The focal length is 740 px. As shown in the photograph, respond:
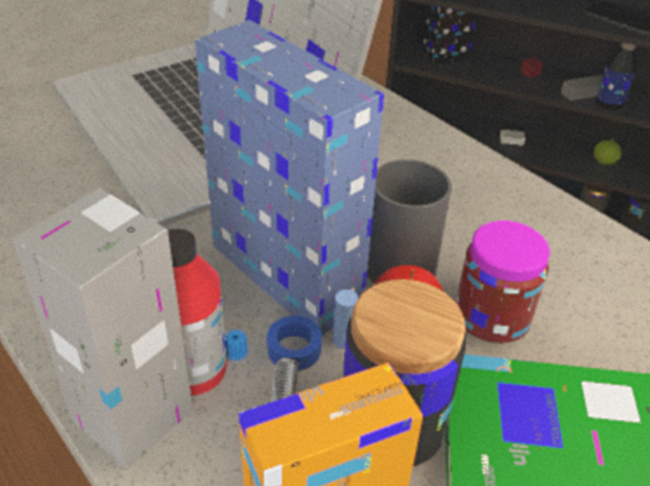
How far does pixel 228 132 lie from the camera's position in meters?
0.650

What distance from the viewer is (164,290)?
52.0cm

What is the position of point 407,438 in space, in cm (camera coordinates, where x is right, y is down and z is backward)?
(4.5, 10.7, -41.2)

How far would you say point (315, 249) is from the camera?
626mm

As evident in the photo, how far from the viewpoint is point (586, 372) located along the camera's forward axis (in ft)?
2.133

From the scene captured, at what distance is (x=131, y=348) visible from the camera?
519 mm

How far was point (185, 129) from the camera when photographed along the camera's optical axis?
0.925 m

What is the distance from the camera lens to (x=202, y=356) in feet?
2.011

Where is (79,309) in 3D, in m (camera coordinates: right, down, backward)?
(-0.158, 0.043, -0.469)

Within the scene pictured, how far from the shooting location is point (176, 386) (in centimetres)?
59.1

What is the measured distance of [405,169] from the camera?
728mm
